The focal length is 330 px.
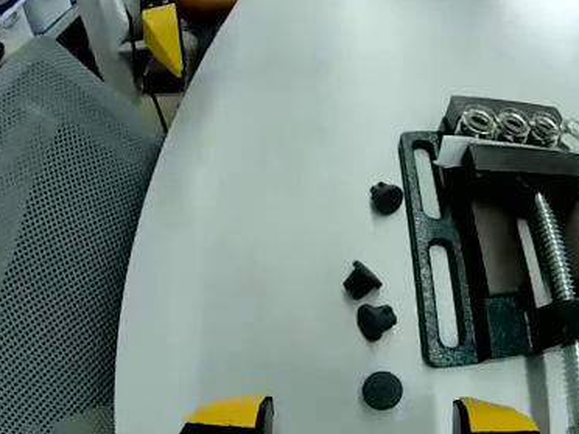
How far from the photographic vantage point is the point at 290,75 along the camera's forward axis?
271 millimetres

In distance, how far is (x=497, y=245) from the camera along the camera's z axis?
0.457 ft

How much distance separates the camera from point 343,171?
0.684ft

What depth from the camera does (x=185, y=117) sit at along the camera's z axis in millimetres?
269

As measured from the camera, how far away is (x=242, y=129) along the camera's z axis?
0.24 metres

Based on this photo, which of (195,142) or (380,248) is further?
(195,142)

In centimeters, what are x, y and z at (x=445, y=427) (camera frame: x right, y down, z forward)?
(7.2, 10.4, 12.4)

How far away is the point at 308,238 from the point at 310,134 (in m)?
0.08

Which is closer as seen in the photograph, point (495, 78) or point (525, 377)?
point (525, 377)

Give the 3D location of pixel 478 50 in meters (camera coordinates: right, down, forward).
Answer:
(0.178, -0.174, 0.260)

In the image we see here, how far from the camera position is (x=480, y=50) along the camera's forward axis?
0.26m

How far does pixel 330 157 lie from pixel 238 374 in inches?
5.71

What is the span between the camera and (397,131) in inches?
8.57

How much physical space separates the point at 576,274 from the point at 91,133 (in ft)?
1.10

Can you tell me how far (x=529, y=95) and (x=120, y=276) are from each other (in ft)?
1.22

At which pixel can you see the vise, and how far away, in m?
(511, 246), 0.137 m

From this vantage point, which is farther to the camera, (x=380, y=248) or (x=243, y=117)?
(x=243, y=117)

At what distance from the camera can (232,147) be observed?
23.9 cm
